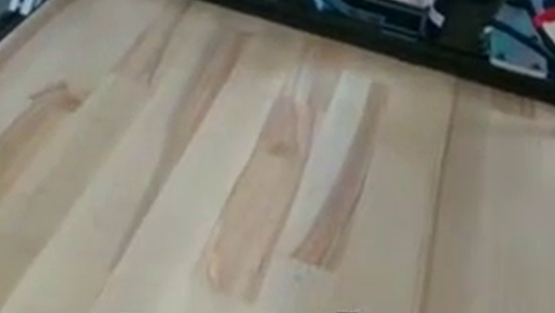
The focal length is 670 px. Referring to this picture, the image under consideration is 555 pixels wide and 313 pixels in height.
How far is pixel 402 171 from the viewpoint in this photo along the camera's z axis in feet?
1.741

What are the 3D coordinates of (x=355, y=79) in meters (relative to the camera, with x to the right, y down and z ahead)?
(0.066, -0.065, 0.615)

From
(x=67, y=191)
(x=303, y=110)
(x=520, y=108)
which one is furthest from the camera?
(x=520, y=108)

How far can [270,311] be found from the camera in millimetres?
399

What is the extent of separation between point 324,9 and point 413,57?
0.303 feet

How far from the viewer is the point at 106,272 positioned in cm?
39.4

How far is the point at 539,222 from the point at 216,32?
31.7 centimetres

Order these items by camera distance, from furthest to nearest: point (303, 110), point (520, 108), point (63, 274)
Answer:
point (520, 108)
point (303, 110)
point (63, 274)

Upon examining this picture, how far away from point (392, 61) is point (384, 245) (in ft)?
0.790

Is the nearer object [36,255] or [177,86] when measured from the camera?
[36,255]

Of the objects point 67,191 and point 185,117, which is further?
point 185,117

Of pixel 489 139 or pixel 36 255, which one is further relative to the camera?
pixel 489 139

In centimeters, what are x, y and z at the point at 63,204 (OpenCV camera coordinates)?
(-14.1, 3.1, 42.9)

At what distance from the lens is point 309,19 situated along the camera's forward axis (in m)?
0.654

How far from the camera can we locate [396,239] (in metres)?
0.471

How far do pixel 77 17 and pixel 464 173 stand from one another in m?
0.356

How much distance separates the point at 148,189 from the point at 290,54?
0.739ft

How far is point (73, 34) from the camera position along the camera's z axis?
582 mm

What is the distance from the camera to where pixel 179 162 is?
0.484 m

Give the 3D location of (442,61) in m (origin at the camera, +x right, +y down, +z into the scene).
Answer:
(0.146, -0.084, 0.646)

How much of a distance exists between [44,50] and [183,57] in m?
0.117

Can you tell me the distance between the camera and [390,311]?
1.379ft

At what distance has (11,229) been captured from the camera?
0.404 metres
